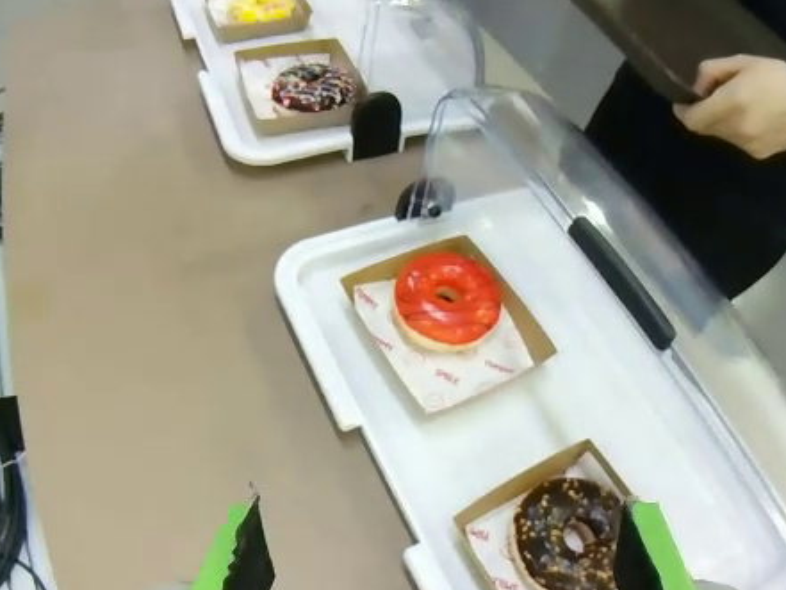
camera proximity the chocolate donut seen at <560, 507> vs the white tray seen at <608, 387>: The chocolate donut
depth at the red glazed donut seen at <450, 305>: 20.5 in
the red glazed donut seen at <450, 305> breadth: 3.4 in
